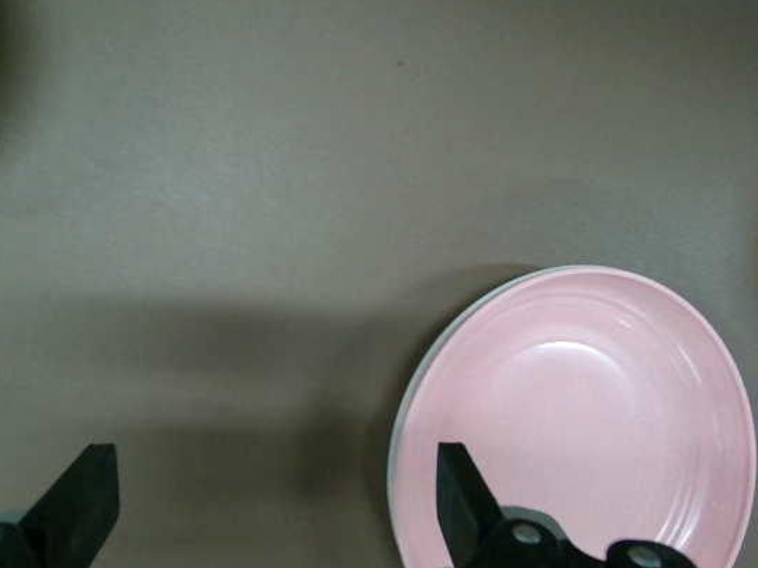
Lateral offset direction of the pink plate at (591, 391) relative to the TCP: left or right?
Right.
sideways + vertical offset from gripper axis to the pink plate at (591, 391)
15.9 cm to the right, then 2.5 cm down.
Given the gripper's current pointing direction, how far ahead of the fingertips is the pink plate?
12.3 cm.
